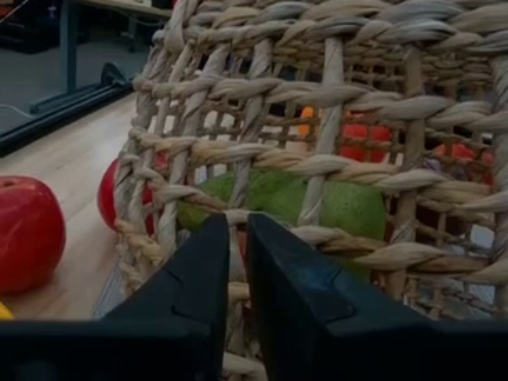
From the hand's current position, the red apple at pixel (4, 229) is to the left.
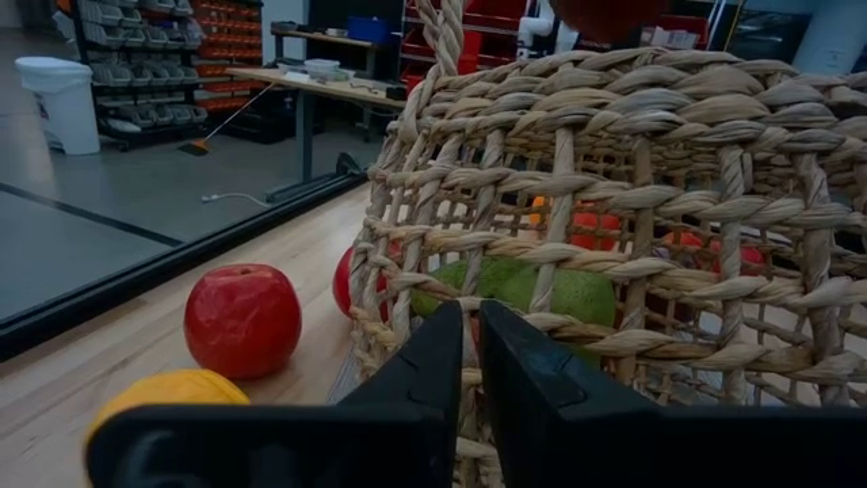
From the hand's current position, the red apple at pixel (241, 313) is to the left.
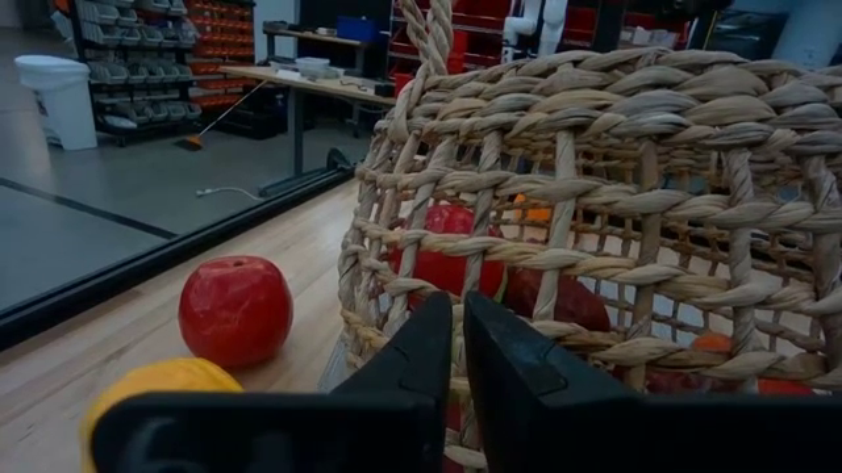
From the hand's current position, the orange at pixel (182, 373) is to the left.
